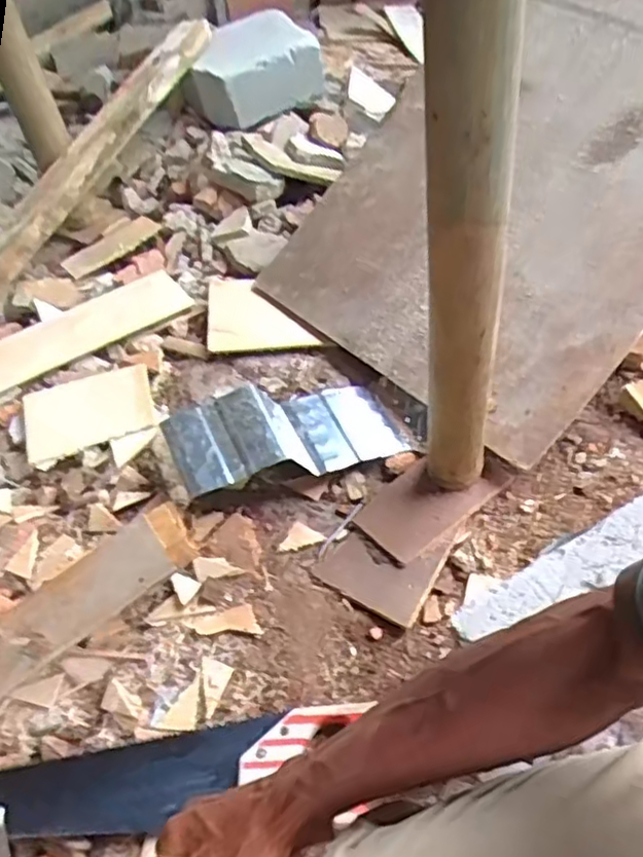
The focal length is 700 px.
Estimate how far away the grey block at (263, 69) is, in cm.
131.2
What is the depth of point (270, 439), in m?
0.868
